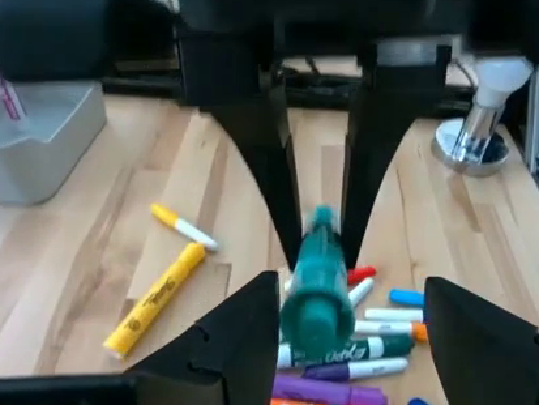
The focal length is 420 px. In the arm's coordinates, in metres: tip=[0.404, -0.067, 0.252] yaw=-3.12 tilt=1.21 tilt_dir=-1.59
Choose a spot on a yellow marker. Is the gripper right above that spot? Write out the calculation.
Yellow marker: pixel (120, 341)
Spot straight below the gripper: (358, 293)
Offset right in the picture: about -0.143 m
Offset up in the picture: about 0.113 m, after correcting for the viewing angle (in raw pixels, the point is below the landing spot)
Picture right, in the arm's axes = (cos(yaw), sin(yaw)) = (cos(-3.12), sin(-3.12)) = (-1.000, -0.022)
Picture up, in the arm's axes = (-sin(yaw), cos(yaw)) = (0.022, -1.000)
Move = offset right * picture right + offset up * picture up = -0.143 * (-1.000, -0.022) + 0.113 * (0.022, -1.000) = (0.145, -0.110) m
Target = tip + move = (0.404, -0.067) + (0.145, -0.110) = (0.549, -0.177) m
Length of the move = sqrt(0.145^2 + (-0.110)^2) = 0.182 m
Lined up (within 0.02 m)? 0.182 >= 0.02, so no
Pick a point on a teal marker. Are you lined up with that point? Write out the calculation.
Teal marker: pixel (377, 346)
Spot straight below the gripper: (358, 293)
Offset right in the picture: about 0.061 m
Offset up in the picture: about 0.122 m, after correcting for the viewing angle (in raw pixels, the point is below the landing spot)
Picture right, in the arm's axes = (cos(yaw), sin(yaw)) = (cos(-3.12), sin(-3.12)) = (-1.000, -0.022)
Picture up, in the arm's axes = (-sin(yaw), cos(yaw)) = (0.022, -1.000)
Move = offset right * picture right + offset up * picture up = 0.061 * (-1.000, -0.022) + 0.122 * (0.022, -1.000) = (-0.058, -0.123) m
Target = tip + move = (0.404, -0.067) + (-0.058, -0.123) = (0.346, -0.190) m
Length of the move = sqrt((-0.058)^2 + (-0.123)^2) = 0.136 m
Lined up (within 0.02 m)? 0.136 >= 0.02, so no
